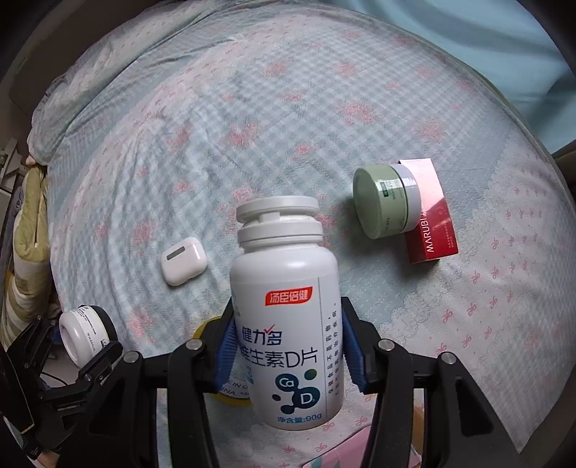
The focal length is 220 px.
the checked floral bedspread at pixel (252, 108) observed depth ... 26.6 centimeters
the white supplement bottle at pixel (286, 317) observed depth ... 7.8 centimeters
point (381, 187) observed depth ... 16.3 centimeters
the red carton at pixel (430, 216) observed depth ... 17.6 centimeters
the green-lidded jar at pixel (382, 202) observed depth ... 16.3 centimeters
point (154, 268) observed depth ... 24.0 centimeters
